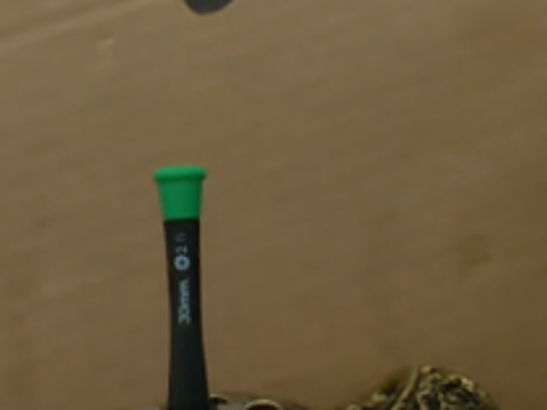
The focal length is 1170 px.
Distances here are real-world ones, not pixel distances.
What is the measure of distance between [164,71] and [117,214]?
0.048 m

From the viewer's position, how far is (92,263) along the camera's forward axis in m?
0.368

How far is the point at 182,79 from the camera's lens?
1.230ft

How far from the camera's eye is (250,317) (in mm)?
374

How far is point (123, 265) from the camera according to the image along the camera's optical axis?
0.369m

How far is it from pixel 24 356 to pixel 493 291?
15.1 centimetres

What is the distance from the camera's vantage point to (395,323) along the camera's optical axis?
380 mm

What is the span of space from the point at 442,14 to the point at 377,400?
0.416ft

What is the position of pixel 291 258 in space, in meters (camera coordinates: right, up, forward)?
(0.006, -0.017, 0.377)

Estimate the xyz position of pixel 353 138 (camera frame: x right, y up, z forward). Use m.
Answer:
(0.026, 0.022, 0.382)

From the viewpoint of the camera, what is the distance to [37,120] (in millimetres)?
368

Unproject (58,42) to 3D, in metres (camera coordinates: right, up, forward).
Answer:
(-0.069, 0.052, 0.370)

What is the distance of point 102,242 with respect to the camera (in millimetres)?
369

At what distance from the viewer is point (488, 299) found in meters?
0.385

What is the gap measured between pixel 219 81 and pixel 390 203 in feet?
0.223

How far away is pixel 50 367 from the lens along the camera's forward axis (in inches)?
14.37

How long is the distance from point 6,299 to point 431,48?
160 millimetres

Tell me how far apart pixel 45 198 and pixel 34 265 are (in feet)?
0.070
